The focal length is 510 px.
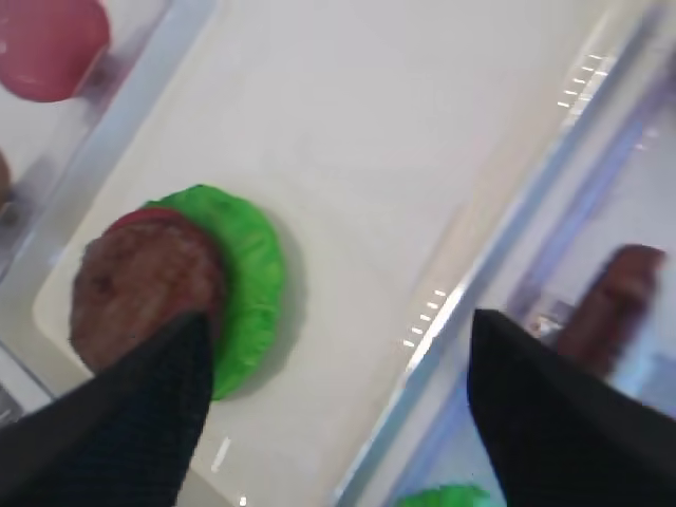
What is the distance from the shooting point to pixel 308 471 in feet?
0.89

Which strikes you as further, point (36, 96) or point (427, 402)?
point (36, 96)

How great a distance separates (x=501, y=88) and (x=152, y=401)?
24.2cm

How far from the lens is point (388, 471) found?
26.1 centimetres

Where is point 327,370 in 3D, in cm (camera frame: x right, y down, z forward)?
(-0.7, 7.1, 27.7)

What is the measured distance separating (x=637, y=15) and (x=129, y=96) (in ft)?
0.96

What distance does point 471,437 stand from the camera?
0.25 meters

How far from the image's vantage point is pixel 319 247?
289 mm

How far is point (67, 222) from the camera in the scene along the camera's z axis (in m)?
0.34

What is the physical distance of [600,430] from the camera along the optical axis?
0.07 metres

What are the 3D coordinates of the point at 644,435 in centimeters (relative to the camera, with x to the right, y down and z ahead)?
(4.0, 2.6, 6.8)

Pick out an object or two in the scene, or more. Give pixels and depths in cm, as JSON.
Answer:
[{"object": "patty", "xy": [144, 290], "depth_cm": 26.9}]

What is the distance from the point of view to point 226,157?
31.7 centimetres

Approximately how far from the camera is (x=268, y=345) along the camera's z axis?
11.37 inches

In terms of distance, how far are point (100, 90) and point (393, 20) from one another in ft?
0.69

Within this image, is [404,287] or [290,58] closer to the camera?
[404,287]

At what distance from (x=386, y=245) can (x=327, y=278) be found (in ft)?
0.12
